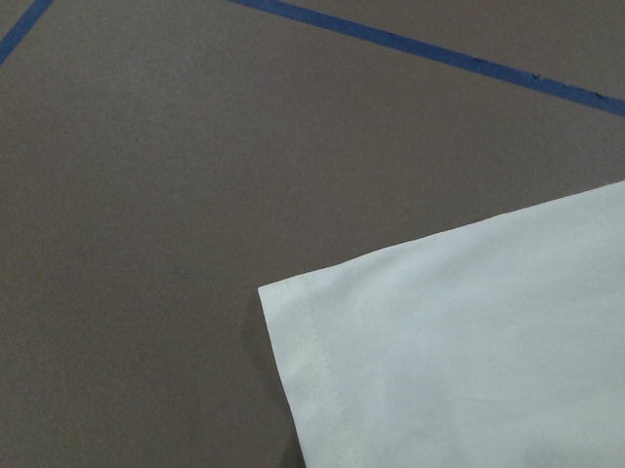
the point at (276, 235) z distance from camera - 199 mm.
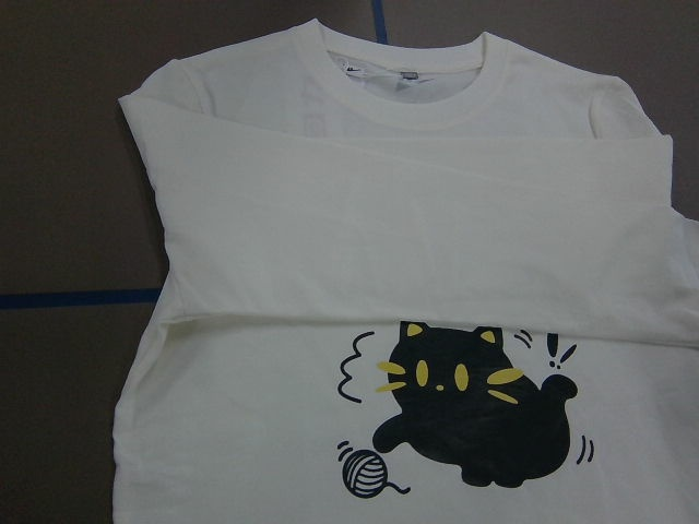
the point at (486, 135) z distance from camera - 456 mm.
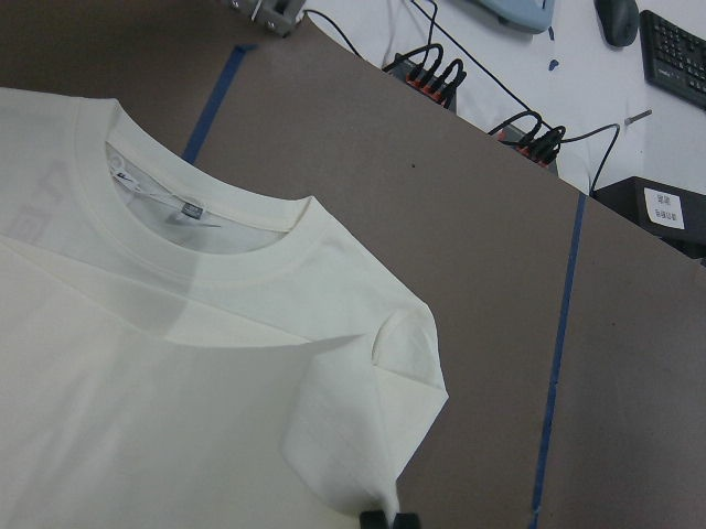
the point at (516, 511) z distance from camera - 462 mm.
